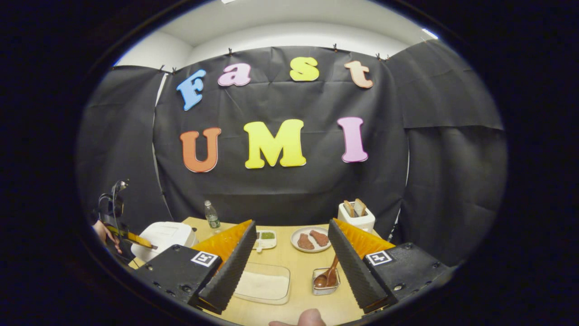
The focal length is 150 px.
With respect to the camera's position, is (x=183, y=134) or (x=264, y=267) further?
(x=183, y=134)

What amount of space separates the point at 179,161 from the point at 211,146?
0.283m

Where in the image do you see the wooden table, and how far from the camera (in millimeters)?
[298, 258], 481 millimeters

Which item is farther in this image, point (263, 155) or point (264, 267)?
point (263, 155)

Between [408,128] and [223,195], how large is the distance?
1384 millimetres

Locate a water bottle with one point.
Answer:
[211, 216]

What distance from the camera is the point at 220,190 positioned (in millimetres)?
821

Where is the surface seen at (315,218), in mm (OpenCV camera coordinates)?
(149, 369, 845)

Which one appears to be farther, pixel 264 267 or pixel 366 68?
pixel 366 68

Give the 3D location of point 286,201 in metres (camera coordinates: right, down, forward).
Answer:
(-0.030, 0.237, 0.835)

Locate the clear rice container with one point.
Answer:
(264, 283)

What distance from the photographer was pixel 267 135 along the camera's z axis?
0.830 meters

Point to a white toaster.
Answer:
(357, 216)

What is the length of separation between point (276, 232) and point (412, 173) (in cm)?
99.5

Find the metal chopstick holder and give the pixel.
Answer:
[325,286]

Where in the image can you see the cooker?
(165,235)

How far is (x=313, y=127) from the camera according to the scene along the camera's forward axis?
32.65 inches

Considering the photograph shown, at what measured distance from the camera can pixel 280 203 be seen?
32.90 inches

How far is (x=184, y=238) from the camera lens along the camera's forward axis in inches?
13.64

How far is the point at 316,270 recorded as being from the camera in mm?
397

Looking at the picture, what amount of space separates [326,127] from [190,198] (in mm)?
1038

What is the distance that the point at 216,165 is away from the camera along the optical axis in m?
0.813

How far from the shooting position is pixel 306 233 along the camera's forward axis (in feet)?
2.117
